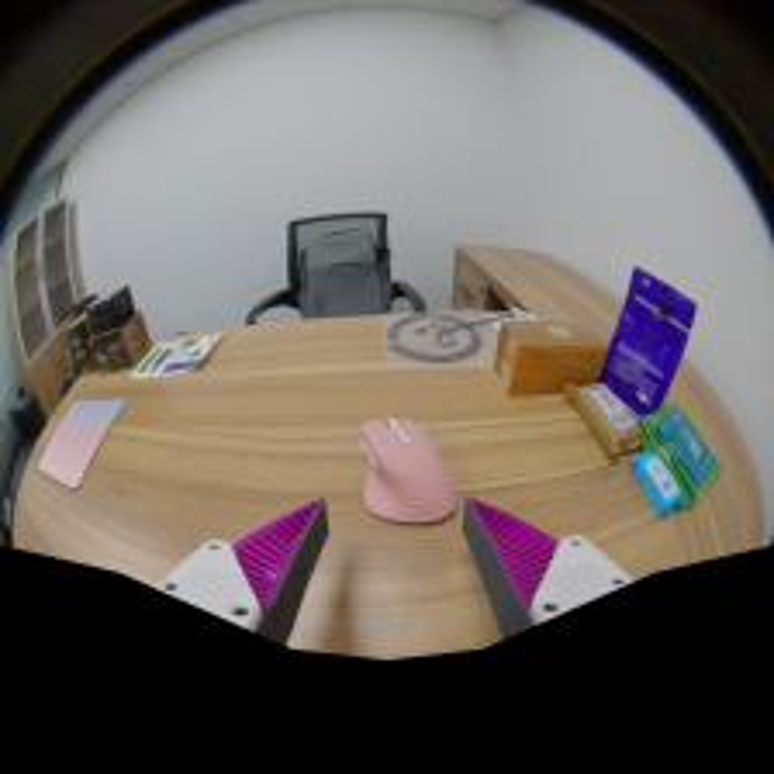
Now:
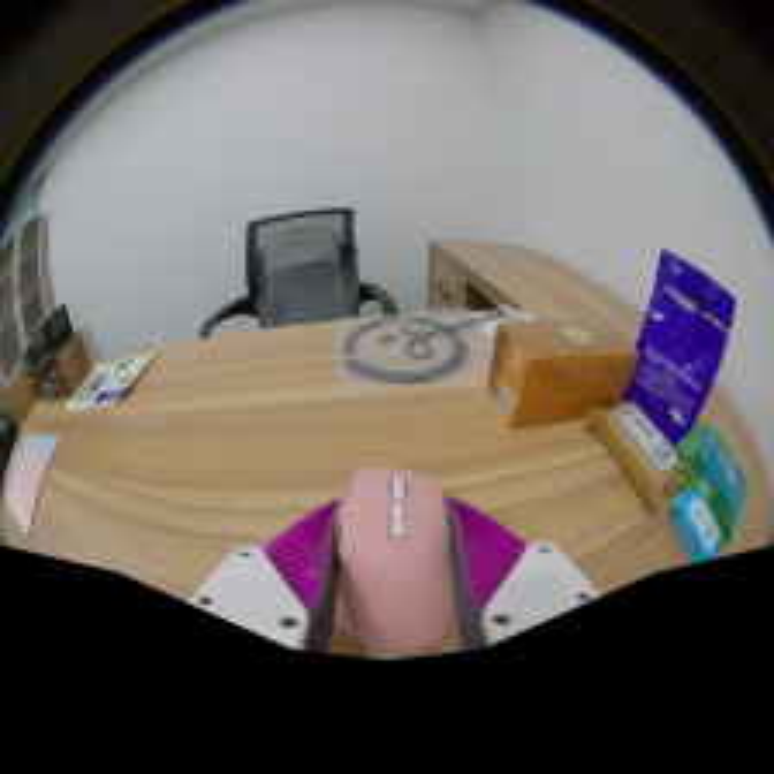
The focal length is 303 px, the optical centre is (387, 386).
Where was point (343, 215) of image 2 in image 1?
[378, 219]
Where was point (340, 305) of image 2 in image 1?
[375, 301]
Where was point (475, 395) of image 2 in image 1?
[485, 372]
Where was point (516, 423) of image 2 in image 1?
[512, 392]
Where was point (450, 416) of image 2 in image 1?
[466, 385]
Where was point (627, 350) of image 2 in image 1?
[598, 344]
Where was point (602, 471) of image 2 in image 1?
[574, 428]
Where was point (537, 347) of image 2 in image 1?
[526, 338]
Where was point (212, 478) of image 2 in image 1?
[297, 419]
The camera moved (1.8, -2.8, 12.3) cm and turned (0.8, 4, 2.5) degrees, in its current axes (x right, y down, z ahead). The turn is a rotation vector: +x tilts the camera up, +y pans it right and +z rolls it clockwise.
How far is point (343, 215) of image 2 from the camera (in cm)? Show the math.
Match in image 1: (378, 219)
Lens distortion: too large to triangulate
Estimated depth: about 100.0 cm
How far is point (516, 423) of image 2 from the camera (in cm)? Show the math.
Match in image 1: (512, 392)
Lens distortion: too large to triangulate
Estimated depth: about 25.5 cm
